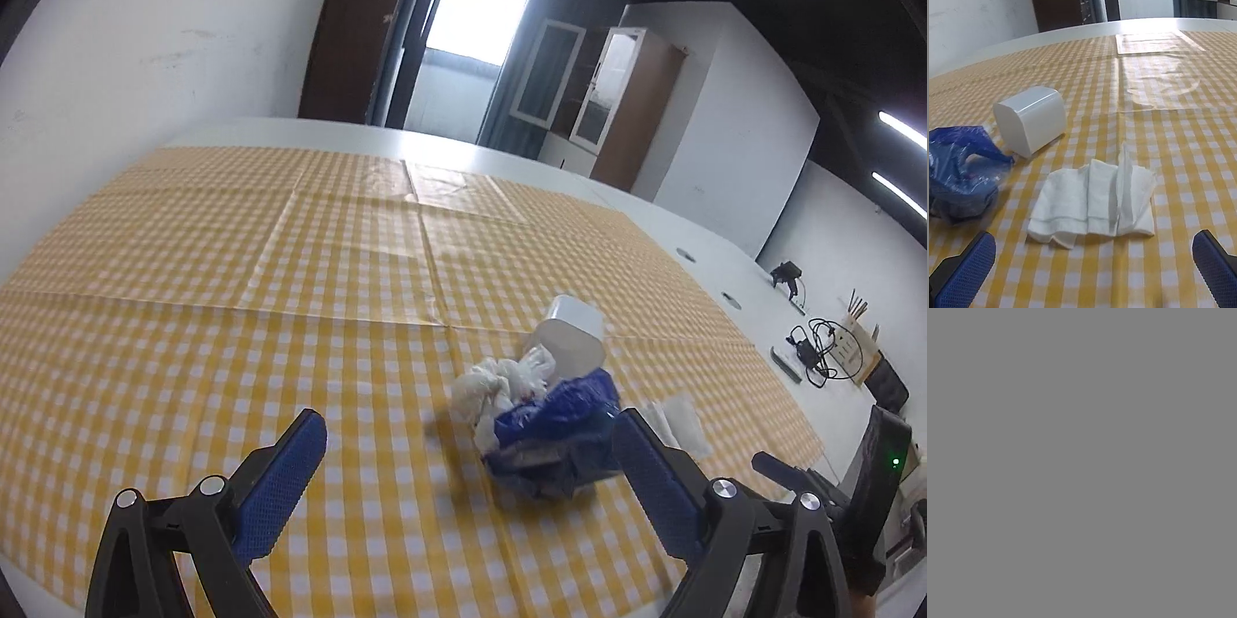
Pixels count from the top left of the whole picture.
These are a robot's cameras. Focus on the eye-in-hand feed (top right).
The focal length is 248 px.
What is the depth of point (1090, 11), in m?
2.473
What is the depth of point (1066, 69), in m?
0.487
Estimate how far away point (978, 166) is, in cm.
18.7
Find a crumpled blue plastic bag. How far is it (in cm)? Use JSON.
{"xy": [955, 180], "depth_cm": 17.1}
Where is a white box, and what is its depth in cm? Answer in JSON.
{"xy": [1031, 120], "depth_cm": 23.8}
